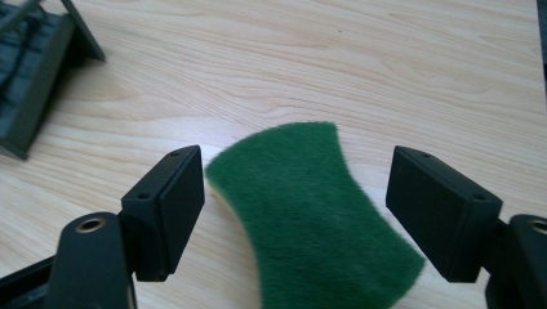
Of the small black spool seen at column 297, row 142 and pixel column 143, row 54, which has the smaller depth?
No small black spool visible

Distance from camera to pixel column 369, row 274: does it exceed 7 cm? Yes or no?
Yes

